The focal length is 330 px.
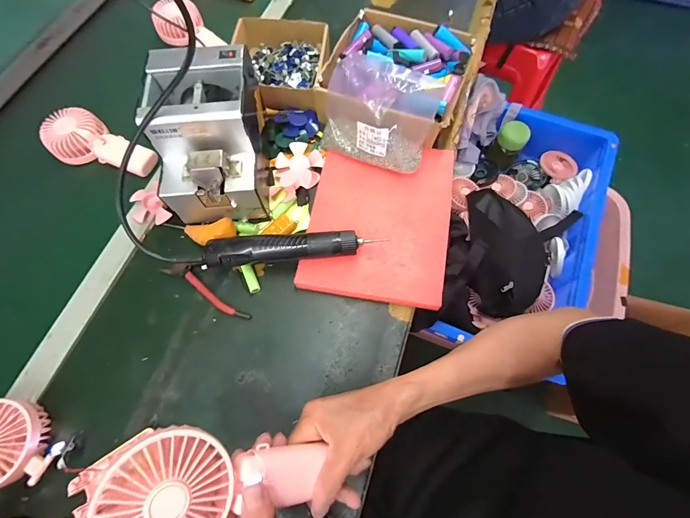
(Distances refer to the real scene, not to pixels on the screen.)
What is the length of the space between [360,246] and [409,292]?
0.294 ft

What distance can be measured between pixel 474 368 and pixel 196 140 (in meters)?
0.424

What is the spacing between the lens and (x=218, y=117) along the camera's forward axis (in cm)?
39.1

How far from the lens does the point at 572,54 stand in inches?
36.43

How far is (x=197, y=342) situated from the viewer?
1.402 ft

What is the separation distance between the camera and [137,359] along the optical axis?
0.424 meters

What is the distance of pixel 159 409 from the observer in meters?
0.399

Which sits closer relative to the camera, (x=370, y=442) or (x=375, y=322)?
(x=370, y=442)

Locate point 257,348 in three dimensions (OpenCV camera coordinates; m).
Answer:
(-0.111, 0.113, 0.425)

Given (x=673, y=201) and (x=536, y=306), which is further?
(x=673, y=201)

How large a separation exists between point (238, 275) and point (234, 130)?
0.189 meters

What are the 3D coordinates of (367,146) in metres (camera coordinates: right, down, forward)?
(0.032, -0.164, 0.486)

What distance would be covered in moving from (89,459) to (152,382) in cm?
9.4

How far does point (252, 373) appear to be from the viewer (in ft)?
1.356

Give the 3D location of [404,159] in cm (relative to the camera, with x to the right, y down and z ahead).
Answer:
(8.9, -14.8, 49.8)

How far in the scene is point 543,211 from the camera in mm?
753

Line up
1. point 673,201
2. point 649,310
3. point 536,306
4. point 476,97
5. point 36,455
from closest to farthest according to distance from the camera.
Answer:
1. point 36,455
2. point 536,306
3. point 476,97
4. point 649,310
5. point 673,201

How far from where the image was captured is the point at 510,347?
1.192 ft

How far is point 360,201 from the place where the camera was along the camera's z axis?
481 mm

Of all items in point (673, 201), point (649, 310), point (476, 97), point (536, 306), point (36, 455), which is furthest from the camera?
point (673, 201)

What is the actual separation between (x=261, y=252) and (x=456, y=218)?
0.354 metres

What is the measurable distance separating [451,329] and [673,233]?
4.660 feet

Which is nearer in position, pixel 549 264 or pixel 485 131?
pixel 549 264
